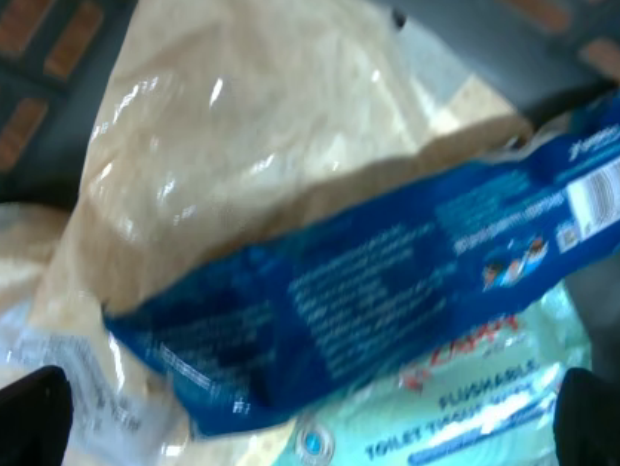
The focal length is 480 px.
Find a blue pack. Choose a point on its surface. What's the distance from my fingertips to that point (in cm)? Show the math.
Where the fingertips would meet: at (300, 394), depth ≈ 9.5 cm
Blue pack: at (301, 316), depth ≈ 13.5 cm
Ahead = object depth - fingertip depth = 13.5 - 9.5 = 4.0 cm
Right of the fingertips ≈ 0.0 cm
Down from the fingertips ≈ -0.8 cm
Total distance = √(ahead² + right² + down²) = √(4.0² + 0.0² + (-0.8)²) = 4.1 cm
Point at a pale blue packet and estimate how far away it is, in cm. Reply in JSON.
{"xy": [444, 428], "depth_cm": 15.9}
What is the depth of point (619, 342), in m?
0.18
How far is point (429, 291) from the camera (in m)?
0.14
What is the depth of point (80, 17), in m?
0.15
